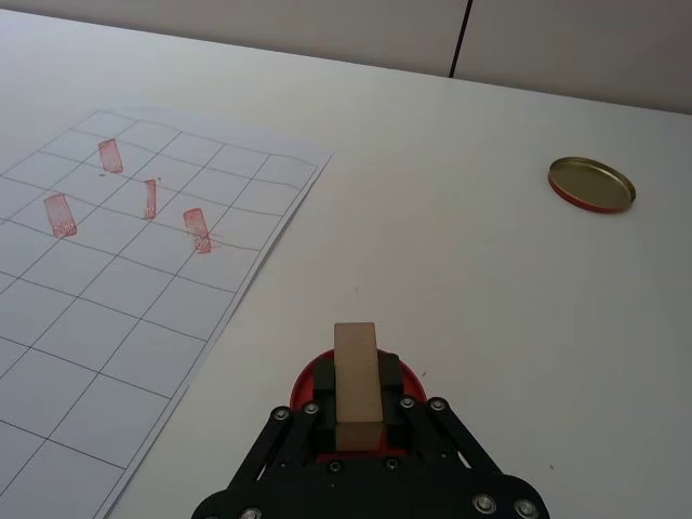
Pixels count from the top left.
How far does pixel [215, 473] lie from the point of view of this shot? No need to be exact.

Pixel [215, 473] appears at a camera distance of 18 cm.

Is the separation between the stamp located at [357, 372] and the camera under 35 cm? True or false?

true

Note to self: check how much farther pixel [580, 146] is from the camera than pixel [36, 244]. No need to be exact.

From the viewpoint, pixel [580, 146] is farther than pixel [36, 244] by approximately 11 cm.

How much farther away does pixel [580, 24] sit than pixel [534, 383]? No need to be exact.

The front-to-back separation from pixel [534, 383] back to pixel [580, 24] is 16 cm.

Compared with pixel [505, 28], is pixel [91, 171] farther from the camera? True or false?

false

